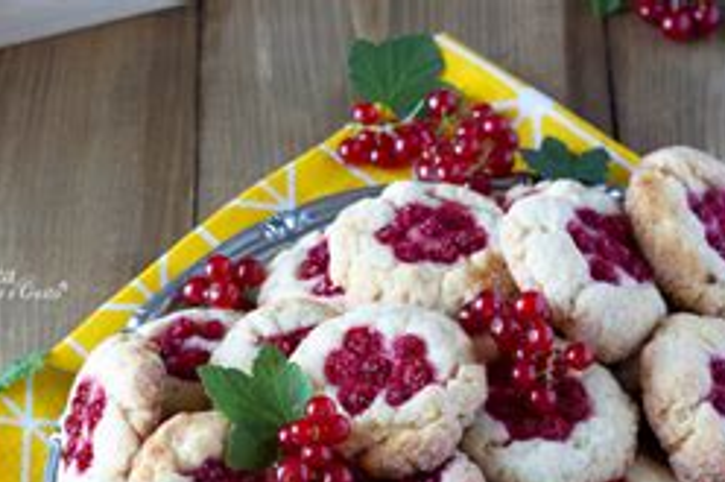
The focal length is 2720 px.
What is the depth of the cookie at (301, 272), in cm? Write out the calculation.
Endpoints: (259, 293), (343, 293)
Actual span ≈ 2.7 cm
Apparent span = 343 − 259 = 84 px
Distance from the camera = focal length × actual span / apparent span = 2720 × 2.7 / 84 = 87.4 cm
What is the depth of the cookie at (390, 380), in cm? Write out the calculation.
Endpoints: (355, 307), (448, 458)
Actual span ≈ 5.3 cm
Apparent span = √((448 − 355)² + (458 − 307)²) = 177 px
Distance from the camera = focal length × actual span / apparent span = 2720 × 5.3 / 177 = 81.4 cm
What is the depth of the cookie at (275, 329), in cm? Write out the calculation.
Endpoints: (211, 357), (339, 308)
Actual span ≈ 4.2 cm
Apparent span = √((339 − 211)² + (357 − 308)²) = 137 px
Distance from the camera = focal length × actual span / apparent span = 2720 × 4.2 / 137 = 83.4 cm
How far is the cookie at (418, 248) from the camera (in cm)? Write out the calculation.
Endpoints: (327, 248), (498, 248)
Actual span ≈ 5.4 cm
Apparent span = 498 − 327 = 171 px
Distance from the camera = focal length × actual span / apparent span = 2720 × 5.4 / 171 = 85.9 cm
